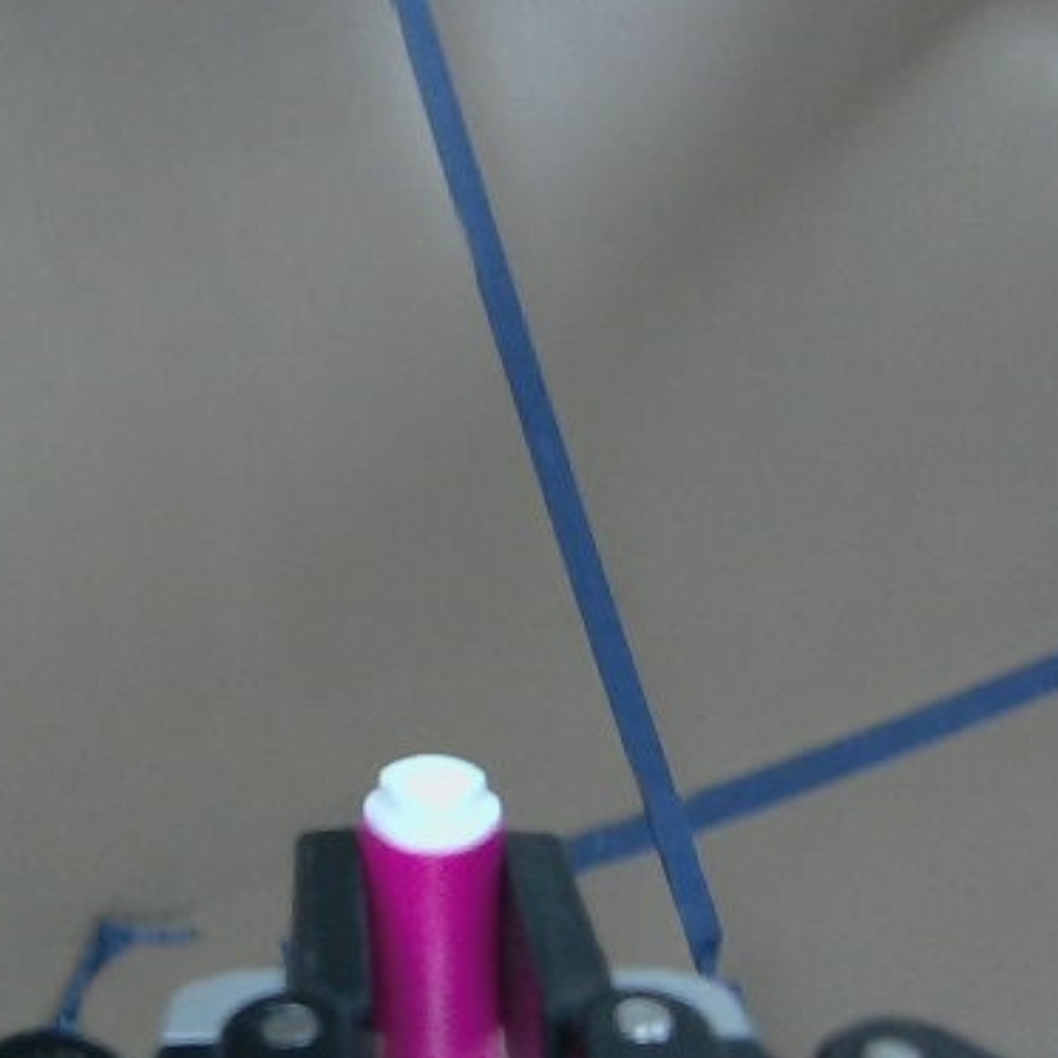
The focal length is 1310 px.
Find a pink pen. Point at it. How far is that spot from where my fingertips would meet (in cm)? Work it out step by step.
Where the fingertips would meet: pixel (431, 926), depth ≈ 16.0 cm
Pink pen: pixel (429, 832), depth ≈ 13.6 cm
Forward = object depth - fingertip depth = 13.6 - 16.0 = -2.4 cm
Right of the fingertips ≈ -0.2 cm
Down from the fingertips ≈ -1.9 cm
Total distance = √(forward² + right² + down²) = √((-2.4)² + (-0.2)² + (-1.9)²) = 3.1 cm
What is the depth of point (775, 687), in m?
0.342
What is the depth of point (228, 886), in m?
0.305
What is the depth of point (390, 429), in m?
0.333
